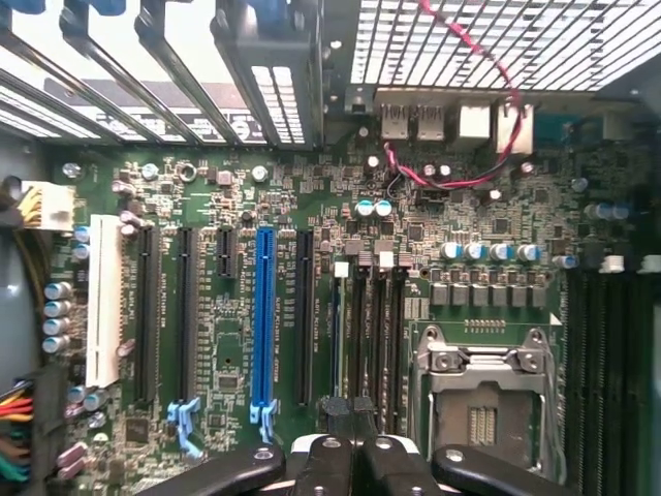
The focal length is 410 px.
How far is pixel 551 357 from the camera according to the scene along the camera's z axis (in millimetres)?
214

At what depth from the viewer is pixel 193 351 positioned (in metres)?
0.21

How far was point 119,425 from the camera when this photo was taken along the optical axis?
0.703 ft

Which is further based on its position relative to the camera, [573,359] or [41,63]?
[573,359]

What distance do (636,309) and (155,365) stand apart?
25.7 centimetres

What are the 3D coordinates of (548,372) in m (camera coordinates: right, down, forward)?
(0.115, 0.063, 0.211)

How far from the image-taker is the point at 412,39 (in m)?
0.14

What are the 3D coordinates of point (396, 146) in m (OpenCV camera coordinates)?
(0.035, -0.056, 0.212)

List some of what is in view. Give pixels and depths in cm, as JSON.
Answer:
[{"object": "CPU socket", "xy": [479, 397], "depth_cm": 21.3}]

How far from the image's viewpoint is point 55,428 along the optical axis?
0.20 m

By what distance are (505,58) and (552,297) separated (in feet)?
0.42

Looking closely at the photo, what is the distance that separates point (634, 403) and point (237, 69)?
0.825 feet

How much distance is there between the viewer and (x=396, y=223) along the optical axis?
217 millimetres

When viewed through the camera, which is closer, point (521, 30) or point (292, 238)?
point (521, 30)

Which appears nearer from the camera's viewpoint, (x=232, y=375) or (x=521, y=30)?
(x=521, y=30)

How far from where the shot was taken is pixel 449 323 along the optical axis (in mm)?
216

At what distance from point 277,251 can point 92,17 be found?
5.17 inches

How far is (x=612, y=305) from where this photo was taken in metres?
0.21
